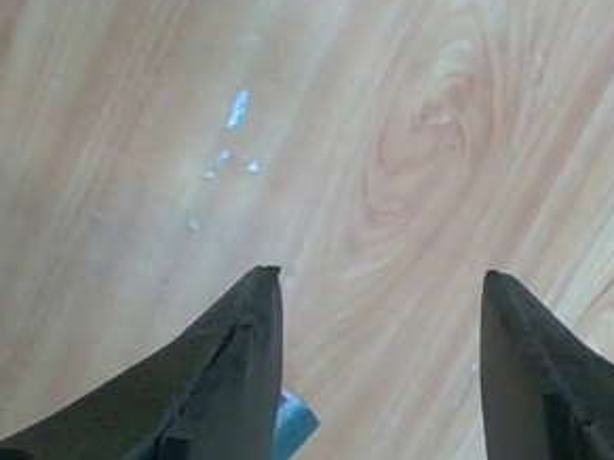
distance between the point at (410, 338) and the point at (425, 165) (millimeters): 47
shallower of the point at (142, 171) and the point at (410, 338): point at (142, 171)
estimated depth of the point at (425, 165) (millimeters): 219
